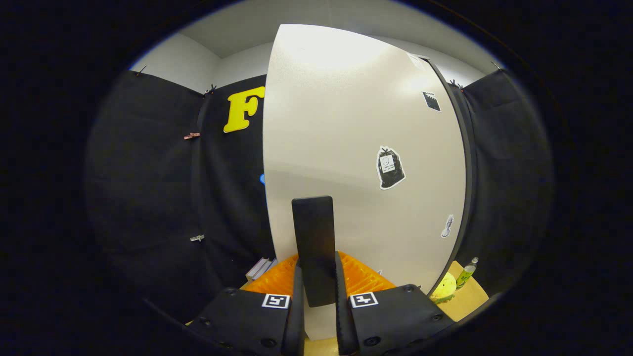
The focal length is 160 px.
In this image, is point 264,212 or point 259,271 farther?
point 264,212

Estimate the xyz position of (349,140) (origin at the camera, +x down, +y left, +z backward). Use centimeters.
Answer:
(-4.8, -2.8, -14.5)

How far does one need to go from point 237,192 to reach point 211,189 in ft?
0.557

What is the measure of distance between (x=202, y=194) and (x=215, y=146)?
339 mm

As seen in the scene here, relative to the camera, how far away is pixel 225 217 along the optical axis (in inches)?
31.26

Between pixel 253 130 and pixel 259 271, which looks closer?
pixel 259 271

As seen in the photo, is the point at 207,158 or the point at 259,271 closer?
the point at 259,271

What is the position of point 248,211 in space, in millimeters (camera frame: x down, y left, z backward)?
(170, 382, -807)

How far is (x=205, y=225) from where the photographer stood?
30.17 inches

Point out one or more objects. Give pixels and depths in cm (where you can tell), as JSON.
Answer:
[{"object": "yellow ball", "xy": [444, 287]}, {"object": "orange ribbed mat", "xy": [363, 276]}, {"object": "counter", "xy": [465, 301]}, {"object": "dark upright handle", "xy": [312, 247]}, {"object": "small green bottle", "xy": [466, 274]}, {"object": "cabinet door", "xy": [345, 148], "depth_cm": 14.6}]

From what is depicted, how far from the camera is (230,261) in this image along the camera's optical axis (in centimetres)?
78.9

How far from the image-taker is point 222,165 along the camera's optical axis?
802 mm

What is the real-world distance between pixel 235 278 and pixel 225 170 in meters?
0.789

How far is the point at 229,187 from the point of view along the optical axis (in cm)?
80.0

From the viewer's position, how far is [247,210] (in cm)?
80.7

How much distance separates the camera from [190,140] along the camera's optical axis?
763 millimetres

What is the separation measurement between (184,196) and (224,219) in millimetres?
303

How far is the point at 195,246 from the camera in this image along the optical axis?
673 mm
